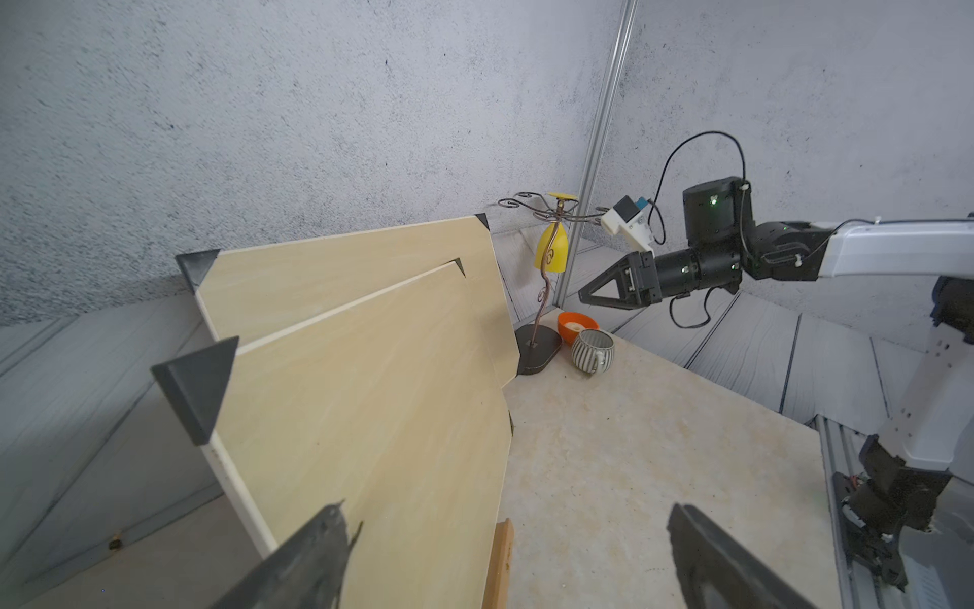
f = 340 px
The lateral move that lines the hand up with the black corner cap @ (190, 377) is 11 centimeters left.
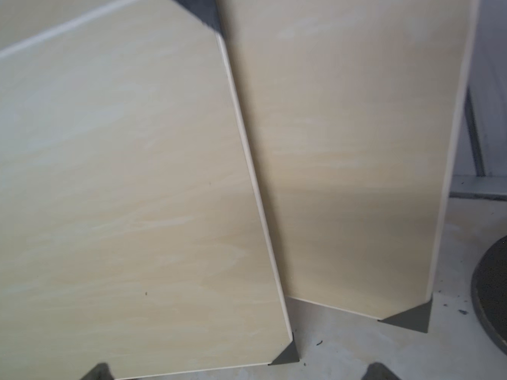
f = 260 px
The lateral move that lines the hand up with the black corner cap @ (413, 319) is 12 centimeters right.
